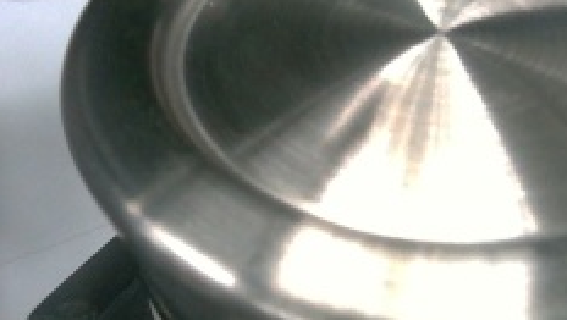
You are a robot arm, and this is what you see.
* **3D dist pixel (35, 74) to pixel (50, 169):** 4 inches
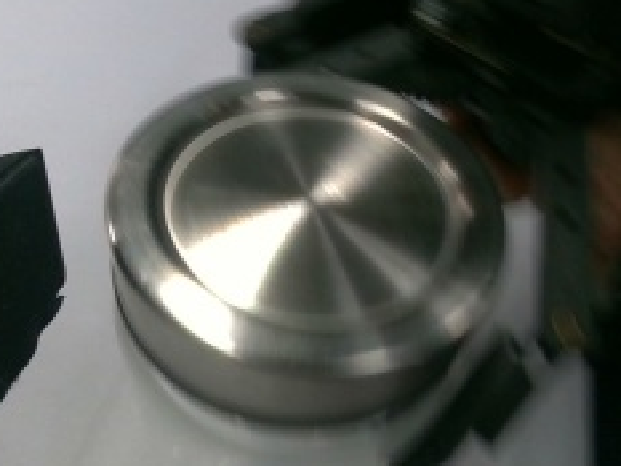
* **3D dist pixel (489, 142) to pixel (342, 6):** 2 inches
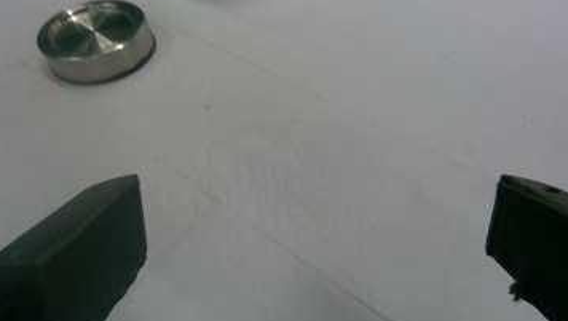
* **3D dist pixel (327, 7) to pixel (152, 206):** 8 inches
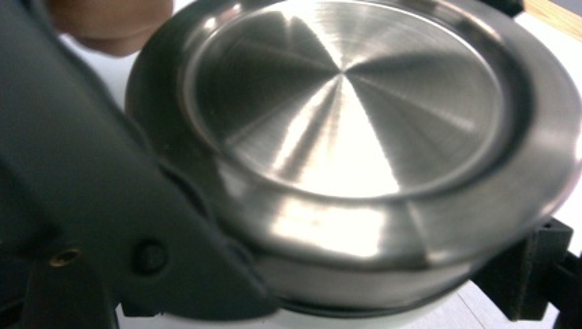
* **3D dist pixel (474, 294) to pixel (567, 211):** 4 inches
